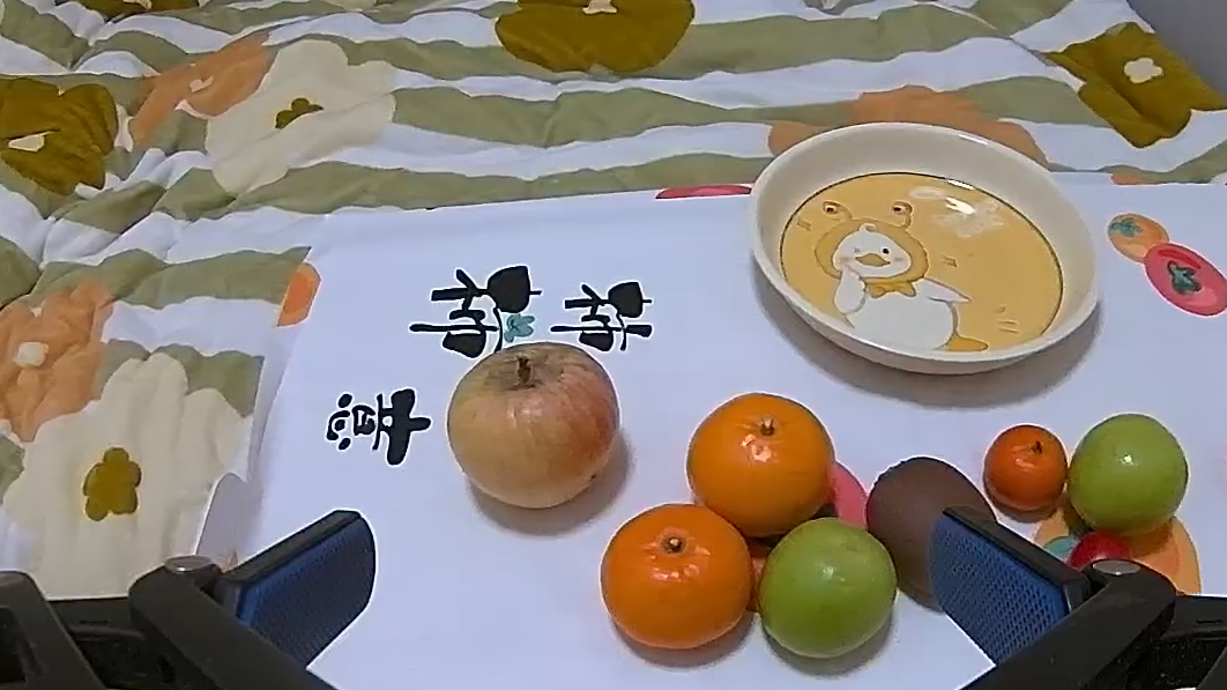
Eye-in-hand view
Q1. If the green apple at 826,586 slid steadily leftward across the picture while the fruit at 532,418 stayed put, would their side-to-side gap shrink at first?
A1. yes

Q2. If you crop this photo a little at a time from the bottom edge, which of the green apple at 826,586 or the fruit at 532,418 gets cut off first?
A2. the green apple

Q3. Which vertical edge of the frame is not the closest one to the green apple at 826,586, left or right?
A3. left

